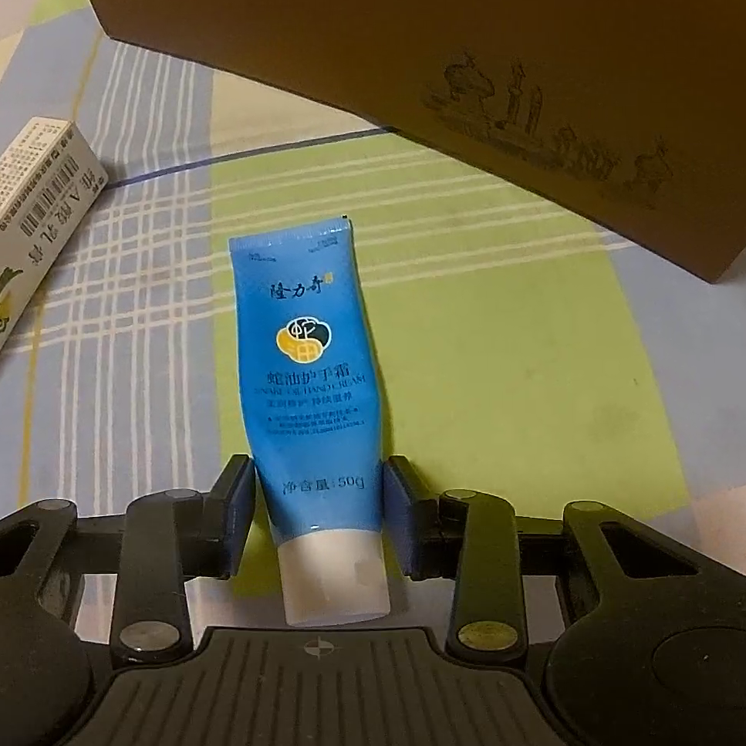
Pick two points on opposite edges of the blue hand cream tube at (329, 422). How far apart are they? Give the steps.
Actual size ≈ 3.6 cm
Edge pixels: (248, 436), (379, 414)
Size in the image = √((379 - 248)² + (436 - 414)²) = 133 px
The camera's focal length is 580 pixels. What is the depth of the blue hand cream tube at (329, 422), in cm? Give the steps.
Depth = focal length · actual size / size in the image = 580 · 3.6 / 133 = 15.7 cm
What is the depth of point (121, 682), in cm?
4.9
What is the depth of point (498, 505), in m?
0.093
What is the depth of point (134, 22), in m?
0.269
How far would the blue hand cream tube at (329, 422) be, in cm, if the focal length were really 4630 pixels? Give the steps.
Depth = focal length · actual size / size in the image = 4630 · 3.6 / 133 = 125.3 cm
